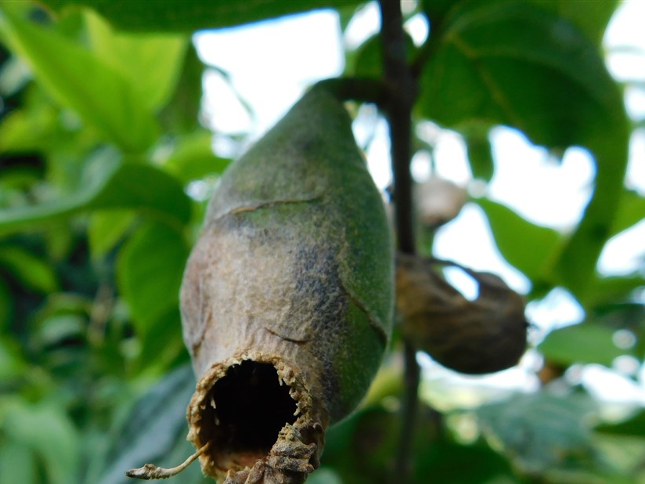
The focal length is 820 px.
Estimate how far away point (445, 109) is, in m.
0.139
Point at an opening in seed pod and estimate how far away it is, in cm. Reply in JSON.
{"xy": [245, 414], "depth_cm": 9.2}
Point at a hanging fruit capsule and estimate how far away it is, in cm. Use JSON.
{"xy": [286, 303], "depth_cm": 8.9}
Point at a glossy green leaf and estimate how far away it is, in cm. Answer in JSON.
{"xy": [81, 81], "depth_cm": 18.1}
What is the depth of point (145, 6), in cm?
11.1
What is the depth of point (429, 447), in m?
0.180
